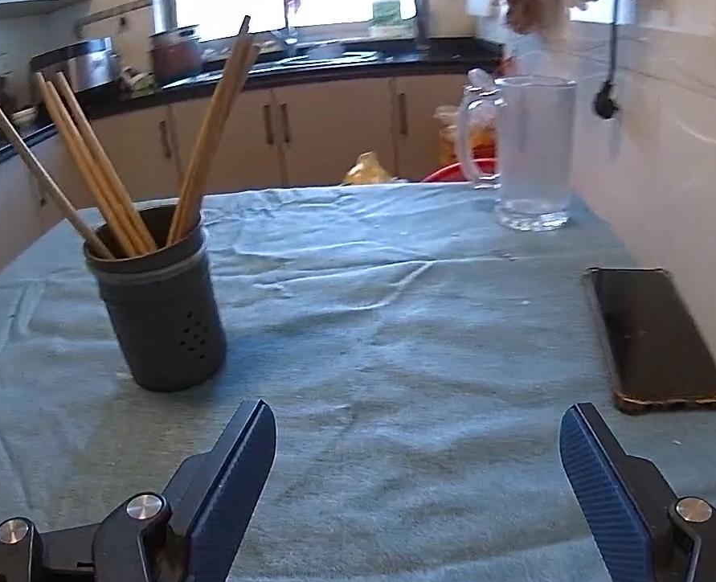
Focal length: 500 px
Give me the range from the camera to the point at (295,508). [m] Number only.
0.229
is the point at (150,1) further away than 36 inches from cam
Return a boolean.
True
